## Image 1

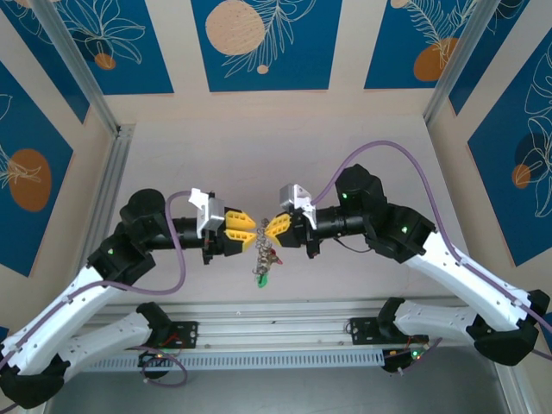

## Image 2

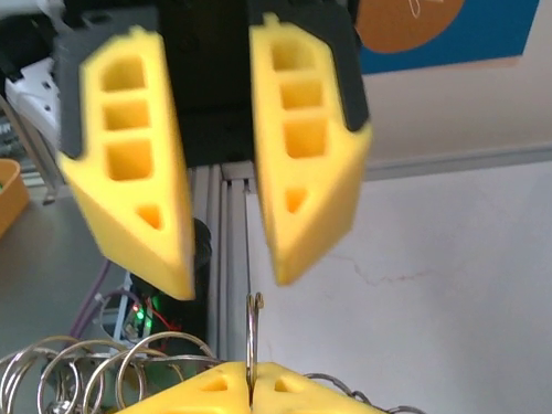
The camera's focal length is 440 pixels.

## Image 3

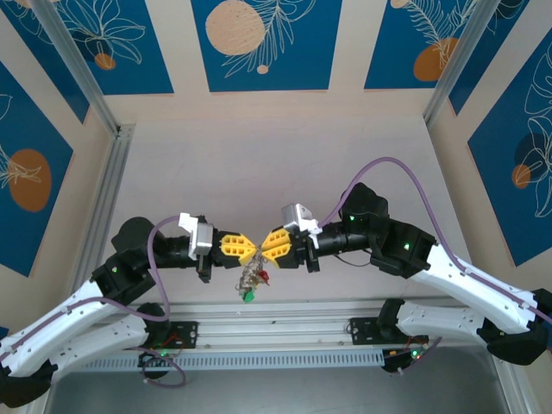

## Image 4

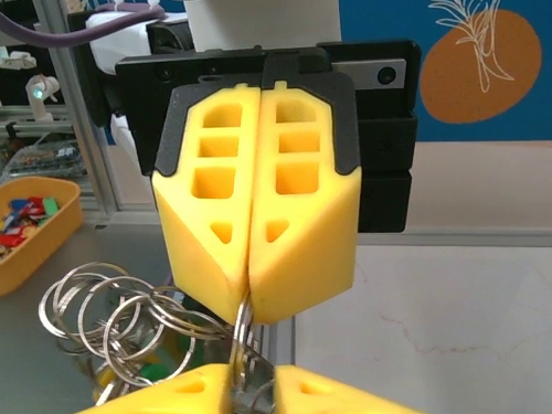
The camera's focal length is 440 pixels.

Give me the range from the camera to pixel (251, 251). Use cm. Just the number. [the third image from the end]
61.1
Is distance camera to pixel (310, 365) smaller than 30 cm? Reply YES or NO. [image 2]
NO
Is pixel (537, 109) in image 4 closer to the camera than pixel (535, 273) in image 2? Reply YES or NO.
NO
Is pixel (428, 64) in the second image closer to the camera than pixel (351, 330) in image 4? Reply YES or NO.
NO
